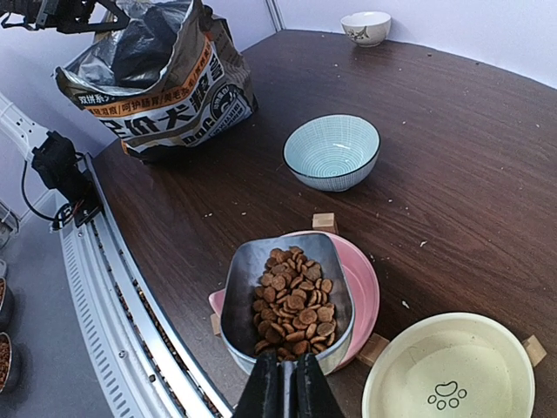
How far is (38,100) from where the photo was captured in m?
0.526

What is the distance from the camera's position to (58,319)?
34.4cm

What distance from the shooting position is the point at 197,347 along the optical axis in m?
0.275

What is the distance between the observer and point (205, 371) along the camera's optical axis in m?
0.257

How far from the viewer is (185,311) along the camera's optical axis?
0.307 m

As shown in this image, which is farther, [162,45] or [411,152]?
[411,152]

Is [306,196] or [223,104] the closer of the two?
[306,196]

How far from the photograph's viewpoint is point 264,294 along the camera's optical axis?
0.147 m

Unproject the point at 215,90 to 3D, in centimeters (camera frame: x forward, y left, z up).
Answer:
(37.5, 9.2, 15.9)

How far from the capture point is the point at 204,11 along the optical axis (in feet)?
0.903

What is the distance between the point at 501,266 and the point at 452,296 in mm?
65

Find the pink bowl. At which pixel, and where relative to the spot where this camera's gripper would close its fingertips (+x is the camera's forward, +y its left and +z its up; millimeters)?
(365, 293), offset (137, -66, -16)

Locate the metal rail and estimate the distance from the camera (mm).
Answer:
(130, 331), 305 mm

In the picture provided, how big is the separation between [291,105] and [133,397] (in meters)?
0.502

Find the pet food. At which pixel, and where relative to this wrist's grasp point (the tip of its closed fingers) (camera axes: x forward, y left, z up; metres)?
(296, 300), offset (0.048, -0.005, 0.009)

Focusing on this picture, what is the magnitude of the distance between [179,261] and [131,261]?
0.087 m

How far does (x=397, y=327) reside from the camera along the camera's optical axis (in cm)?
23.7

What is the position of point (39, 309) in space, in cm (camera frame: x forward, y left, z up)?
(36.7, 41.9, -17.7)

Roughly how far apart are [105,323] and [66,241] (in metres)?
0.243

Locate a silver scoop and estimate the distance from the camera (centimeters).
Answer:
(248,286), 14.7 centimeters

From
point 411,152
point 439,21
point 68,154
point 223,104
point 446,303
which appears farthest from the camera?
point 439,21
